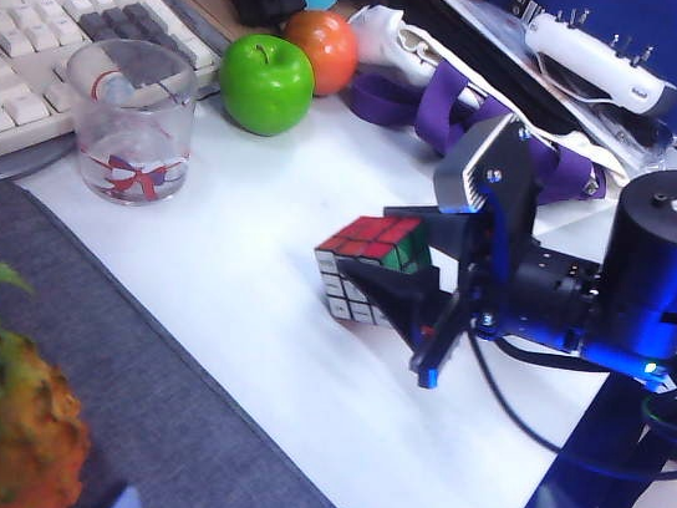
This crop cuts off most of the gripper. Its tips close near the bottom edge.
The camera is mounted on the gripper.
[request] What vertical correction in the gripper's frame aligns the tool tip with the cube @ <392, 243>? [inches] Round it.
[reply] Down 3 in
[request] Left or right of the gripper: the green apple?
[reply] Left
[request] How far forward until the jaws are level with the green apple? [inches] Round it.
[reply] 16 in
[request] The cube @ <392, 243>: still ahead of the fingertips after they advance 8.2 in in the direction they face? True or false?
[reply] True
